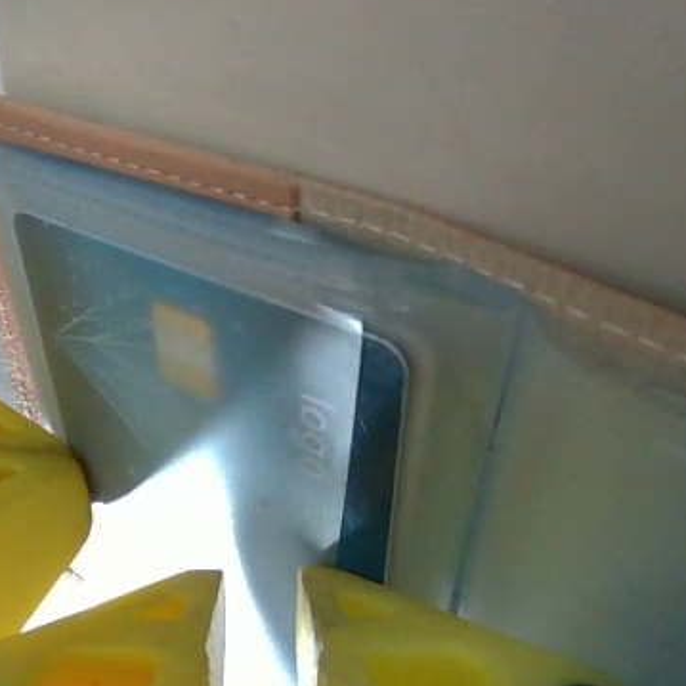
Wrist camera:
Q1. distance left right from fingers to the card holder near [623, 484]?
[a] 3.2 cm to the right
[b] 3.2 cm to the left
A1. [a] 3.2 cm to the right

